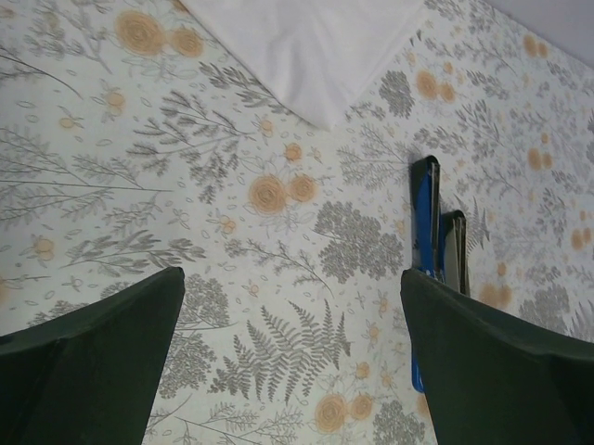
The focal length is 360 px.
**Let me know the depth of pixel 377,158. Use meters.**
Estimated at 0.434 m.

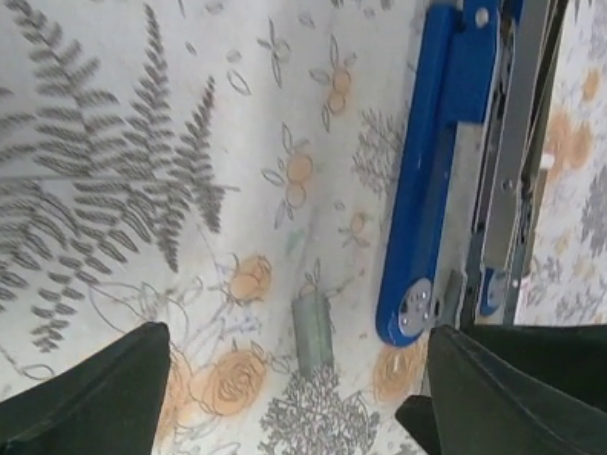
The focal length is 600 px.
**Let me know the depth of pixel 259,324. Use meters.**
Estimated at 0.223 m.

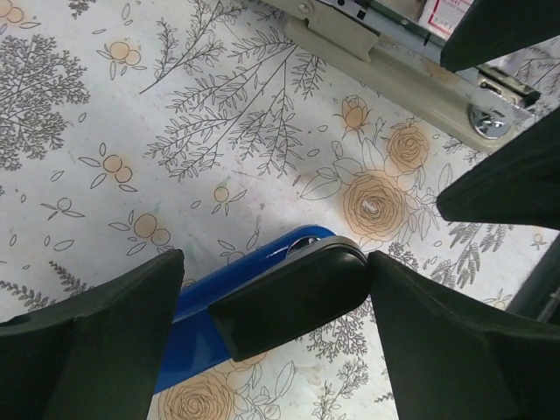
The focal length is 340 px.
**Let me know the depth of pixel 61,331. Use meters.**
Estimated at 0.069 m.

